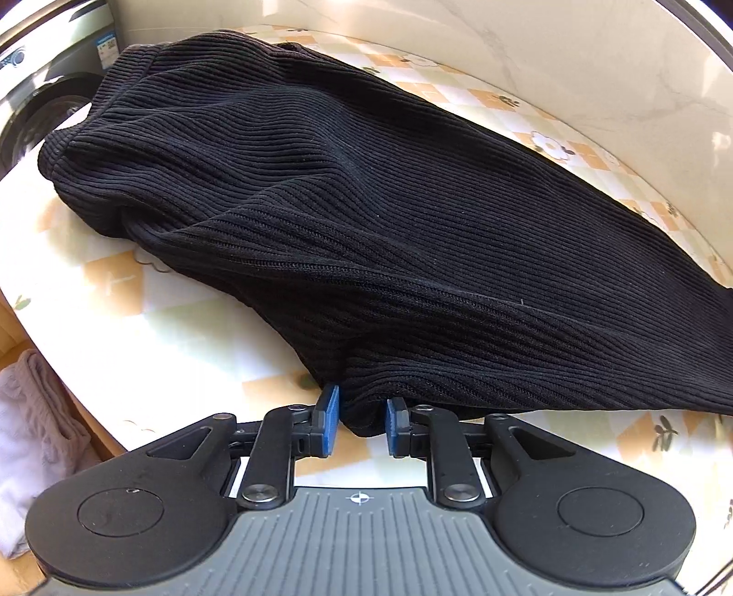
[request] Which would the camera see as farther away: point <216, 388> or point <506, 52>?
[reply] point <506, 52>
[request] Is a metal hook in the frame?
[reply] No
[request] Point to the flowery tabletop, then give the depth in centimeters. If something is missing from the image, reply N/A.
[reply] <151, 330>, 16 cm
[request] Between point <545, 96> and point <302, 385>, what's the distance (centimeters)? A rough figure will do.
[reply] 48
